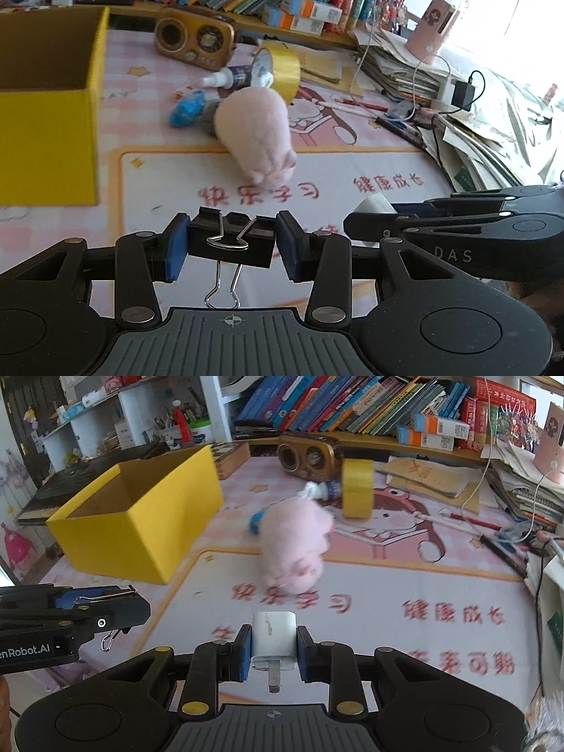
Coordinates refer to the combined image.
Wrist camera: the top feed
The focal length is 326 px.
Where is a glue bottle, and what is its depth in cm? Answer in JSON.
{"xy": [233, 78], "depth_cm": 49.1}
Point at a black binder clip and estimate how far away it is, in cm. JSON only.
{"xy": [231, 241], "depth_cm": 13.1}
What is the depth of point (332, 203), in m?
0.353
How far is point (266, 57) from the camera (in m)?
0.445
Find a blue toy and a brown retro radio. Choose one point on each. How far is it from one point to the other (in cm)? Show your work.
Blue toy: pixel (188, 111), depth ≈ 38.2 cm
Brown retro radio: pixel (194, 39), depth ≈ 51.7 cm
Offset in the image plane ≈ 13.3 cm
Depth offset = 51.7 − 38.2 = 13.5 cm
Total distance = √(offset in the image plane² + depth offset²) = √(13.3² + 13.5²) = 19.0 cm
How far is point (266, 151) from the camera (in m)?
0.313
